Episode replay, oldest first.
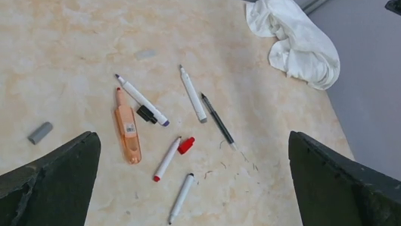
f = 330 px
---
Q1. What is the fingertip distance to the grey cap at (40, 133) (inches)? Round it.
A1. 12 in

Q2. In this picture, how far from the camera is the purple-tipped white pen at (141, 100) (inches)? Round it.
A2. 20 in

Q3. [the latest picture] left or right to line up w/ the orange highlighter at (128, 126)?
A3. Left

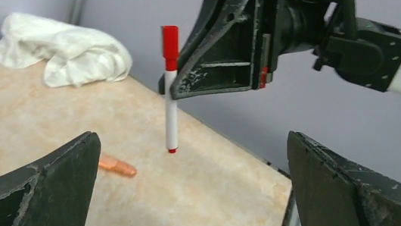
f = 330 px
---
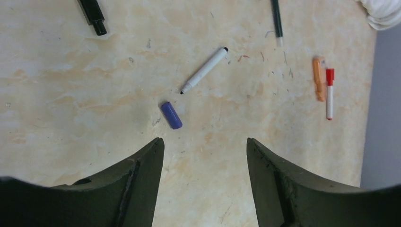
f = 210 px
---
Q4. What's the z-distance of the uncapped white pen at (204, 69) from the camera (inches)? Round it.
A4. 10 in

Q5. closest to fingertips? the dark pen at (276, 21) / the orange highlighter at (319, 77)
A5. The dark pen

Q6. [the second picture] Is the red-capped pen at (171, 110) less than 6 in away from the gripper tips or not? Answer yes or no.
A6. Yes

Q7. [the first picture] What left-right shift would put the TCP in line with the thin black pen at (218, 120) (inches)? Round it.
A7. 2 in to the right

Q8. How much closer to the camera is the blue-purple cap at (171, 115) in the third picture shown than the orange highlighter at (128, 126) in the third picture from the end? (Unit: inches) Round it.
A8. 10 in

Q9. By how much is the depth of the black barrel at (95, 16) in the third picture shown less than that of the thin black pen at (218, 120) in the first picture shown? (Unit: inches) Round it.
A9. 16 in

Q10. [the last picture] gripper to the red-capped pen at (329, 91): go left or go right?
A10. Right

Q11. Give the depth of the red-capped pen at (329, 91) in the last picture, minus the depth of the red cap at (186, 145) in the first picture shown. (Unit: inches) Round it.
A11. -4 in

